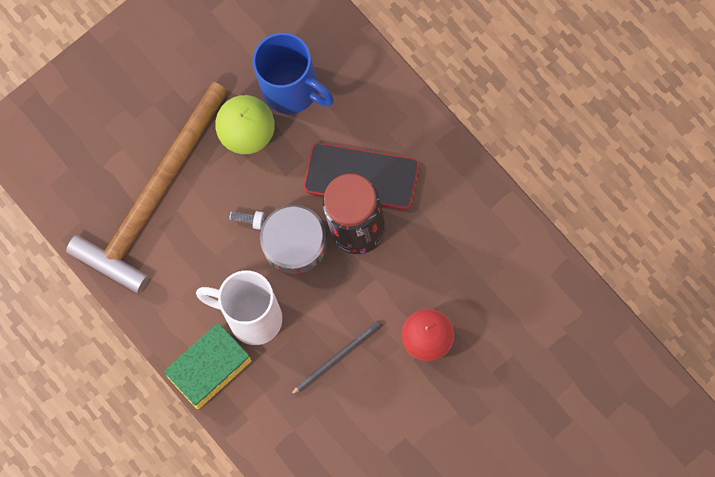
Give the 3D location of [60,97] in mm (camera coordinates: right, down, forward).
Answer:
(-393, -187, 3356)

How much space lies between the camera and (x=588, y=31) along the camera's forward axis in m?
4.090

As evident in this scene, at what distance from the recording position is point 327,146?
130.00 inches

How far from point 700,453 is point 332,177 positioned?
1.938 feet

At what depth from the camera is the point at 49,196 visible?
10.895 ft

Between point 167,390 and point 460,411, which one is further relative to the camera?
point 167,390

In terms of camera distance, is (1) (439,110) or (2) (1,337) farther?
(2) (1,337)

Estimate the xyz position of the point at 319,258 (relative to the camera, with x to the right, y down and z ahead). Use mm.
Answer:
(-48, 25, 3252)

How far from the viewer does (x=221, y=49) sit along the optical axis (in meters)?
3.358

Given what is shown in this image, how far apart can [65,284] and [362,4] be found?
0.662 m

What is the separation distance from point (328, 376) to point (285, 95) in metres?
0.363

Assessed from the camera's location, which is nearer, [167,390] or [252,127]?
[252,127]

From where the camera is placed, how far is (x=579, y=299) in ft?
10.601

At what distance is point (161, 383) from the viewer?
3987 mm

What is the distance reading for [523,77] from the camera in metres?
4.077

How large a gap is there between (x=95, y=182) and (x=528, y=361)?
614mm

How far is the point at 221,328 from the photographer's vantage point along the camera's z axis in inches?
126.93

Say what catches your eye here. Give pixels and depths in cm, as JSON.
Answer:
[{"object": "pencil", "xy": [337, 357], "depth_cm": 322.6}, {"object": "can", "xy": [293, 239], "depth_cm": 324.4}]
